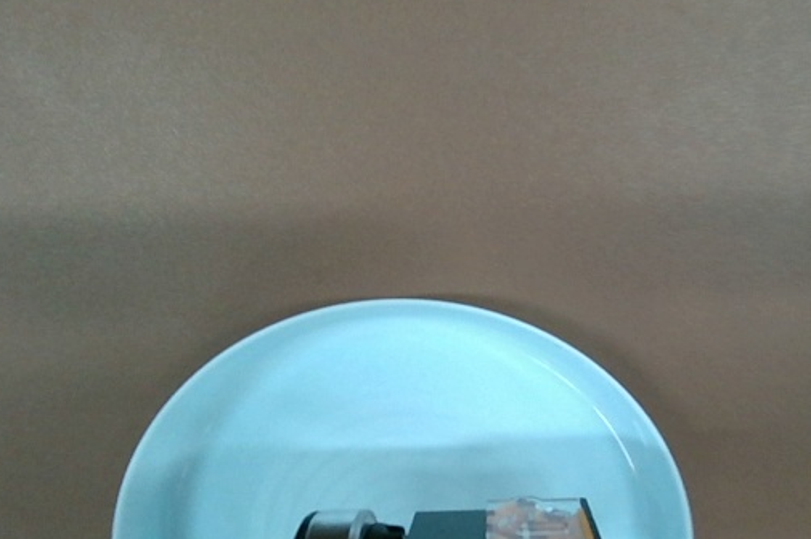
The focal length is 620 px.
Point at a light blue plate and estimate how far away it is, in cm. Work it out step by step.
Position in the image: (395, 408)
Edge pixels: (119, 496), (664, 445)
Apparent size = sqrt((664 - 119)^2 + (496 - 445)^2) = 547 px
Physical size ≈ 16.6 cm
Depth = focal length * physical size / apparent size = 620 * 16.6 / 547 = 18.8 cm
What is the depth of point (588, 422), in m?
0.20
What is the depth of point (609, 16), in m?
0.18
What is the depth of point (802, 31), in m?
0.18
